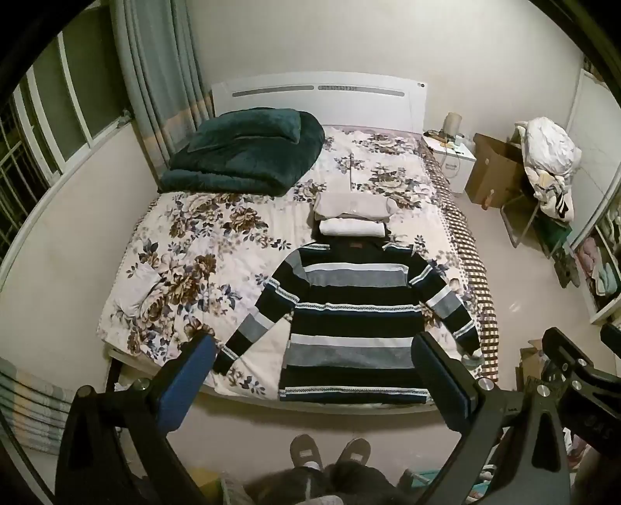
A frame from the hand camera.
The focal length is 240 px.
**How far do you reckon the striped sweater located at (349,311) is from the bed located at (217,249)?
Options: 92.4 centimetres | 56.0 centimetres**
56.0 centimetres

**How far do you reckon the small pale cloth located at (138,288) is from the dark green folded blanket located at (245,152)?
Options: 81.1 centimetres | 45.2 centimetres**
81.1 centimetres

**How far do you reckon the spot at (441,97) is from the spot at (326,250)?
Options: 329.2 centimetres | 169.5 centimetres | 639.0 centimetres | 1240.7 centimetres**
169.5 centimetres

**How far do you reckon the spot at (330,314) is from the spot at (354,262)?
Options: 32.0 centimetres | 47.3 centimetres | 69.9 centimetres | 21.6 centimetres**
21.6 centimetres

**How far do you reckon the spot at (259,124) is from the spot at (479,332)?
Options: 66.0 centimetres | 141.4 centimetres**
141.4 centimetres

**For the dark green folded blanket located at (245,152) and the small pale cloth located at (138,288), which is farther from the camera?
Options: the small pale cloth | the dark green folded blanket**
the dark green folded blanket

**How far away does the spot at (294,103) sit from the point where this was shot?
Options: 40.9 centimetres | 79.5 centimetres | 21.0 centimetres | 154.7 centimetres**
154.7 centimetres

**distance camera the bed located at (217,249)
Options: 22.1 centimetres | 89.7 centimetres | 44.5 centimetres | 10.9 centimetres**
89.7 centimetres

